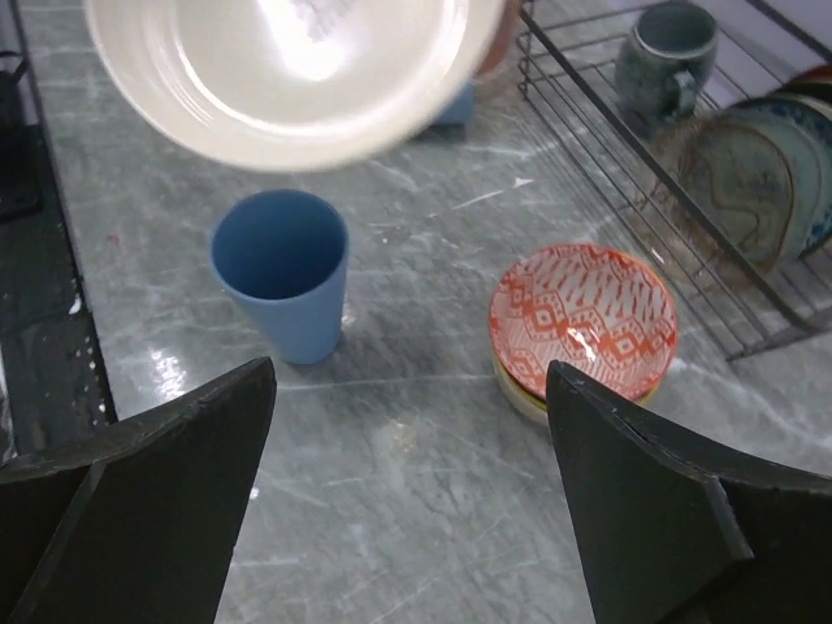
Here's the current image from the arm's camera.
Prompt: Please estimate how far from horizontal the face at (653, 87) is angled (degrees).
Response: 85

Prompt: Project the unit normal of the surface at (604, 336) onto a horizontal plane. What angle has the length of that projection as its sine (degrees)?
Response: 29

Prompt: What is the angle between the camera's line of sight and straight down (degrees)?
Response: 28

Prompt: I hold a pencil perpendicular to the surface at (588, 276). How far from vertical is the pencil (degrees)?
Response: 74

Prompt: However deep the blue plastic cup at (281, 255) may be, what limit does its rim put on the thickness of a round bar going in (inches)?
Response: 3.1

